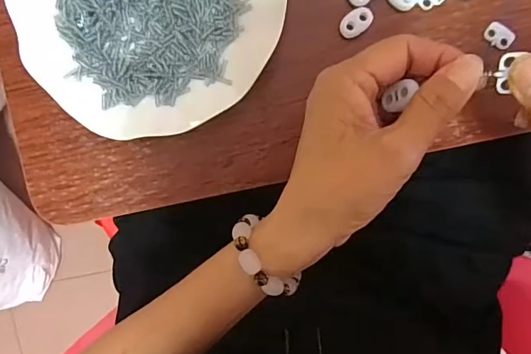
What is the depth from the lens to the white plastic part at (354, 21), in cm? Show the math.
Edges: (341, 36), (370, 10)
Physical size parallel to the image plane ≈ 2.7 cm
Apparent size = sqrt((370 - 341)^2 + (36 - 10)^2) = 39 px
Focal length ≈ 450 px
Distance = focal length * physical size / apparent size = 450 * 2.7 / 39 = 31.2 cm
